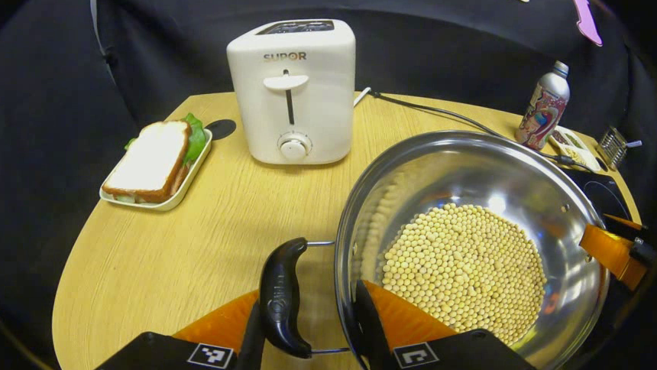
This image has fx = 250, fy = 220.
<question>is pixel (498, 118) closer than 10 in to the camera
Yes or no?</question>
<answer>No.</answer>
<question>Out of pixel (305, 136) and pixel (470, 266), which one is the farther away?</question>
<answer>Pixel (305, 136).</answer>
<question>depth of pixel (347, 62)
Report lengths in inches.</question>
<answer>7.3 in.</answer>
